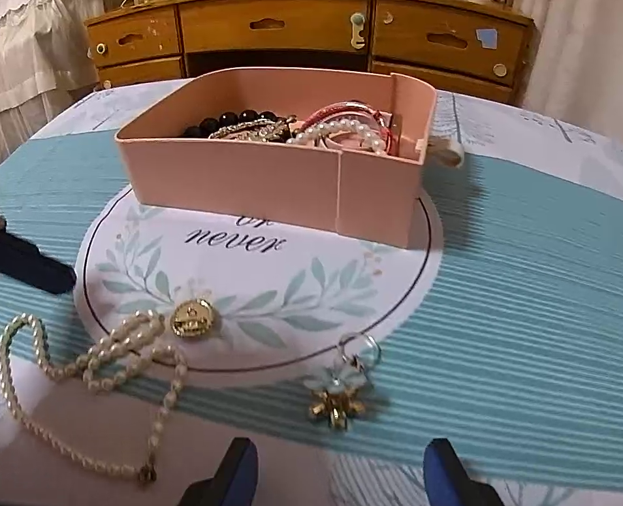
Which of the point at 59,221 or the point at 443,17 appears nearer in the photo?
the point at 59,221

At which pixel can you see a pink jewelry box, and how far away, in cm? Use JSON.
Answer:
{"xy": [273, 180], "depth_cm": 19.6}

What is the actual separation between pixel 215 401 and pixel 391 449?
0.067 m

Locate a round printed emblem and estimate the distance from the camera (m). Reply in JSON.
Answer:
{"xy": [268, 284], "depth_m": 0.180}

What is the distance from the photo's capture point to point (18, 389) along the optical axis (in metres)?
0.142

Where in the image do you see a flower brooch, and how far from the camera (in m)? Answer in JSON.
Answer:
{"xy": [339, 395], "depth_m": 0.137}

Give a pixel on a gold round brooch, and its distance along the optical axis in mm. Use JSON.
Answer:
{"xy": [194, 318], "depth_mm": 162}

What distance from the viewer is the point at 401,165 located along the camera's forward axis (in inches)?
6.51

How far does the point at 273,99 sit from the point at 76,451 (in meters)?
0.269

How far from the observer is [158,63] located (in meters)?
0.996

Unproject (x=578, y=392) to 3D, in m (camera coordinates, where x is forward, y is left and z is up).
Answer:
(0.133, -0.112, -0.053)

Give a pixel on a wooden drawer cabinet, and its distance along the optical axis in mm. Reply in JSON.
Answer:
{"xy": [312, 33], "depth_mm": 856}

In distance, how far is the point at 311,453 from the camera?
0.401ft

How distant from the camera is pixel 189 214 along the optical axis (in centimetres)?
22.4

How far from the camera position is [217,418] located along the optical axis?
0.435 feet

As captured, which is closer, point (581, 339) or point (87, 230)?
point (581, 339)

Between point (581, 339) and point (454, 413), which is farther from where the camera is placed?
point (581, 339)

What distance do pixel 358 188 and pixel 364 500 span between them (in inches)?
5.15

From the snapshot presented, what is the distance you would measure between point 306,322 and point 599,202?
23.9 cm

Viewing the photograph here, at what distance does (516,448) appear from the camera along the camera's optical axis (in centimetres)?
11.8

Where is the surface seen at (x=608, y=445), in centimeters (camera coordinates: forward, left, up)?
(11.4, -12.0, -7.1)

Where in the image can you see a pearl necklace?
[98, 376]

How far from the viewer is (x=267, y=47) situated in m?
0.908
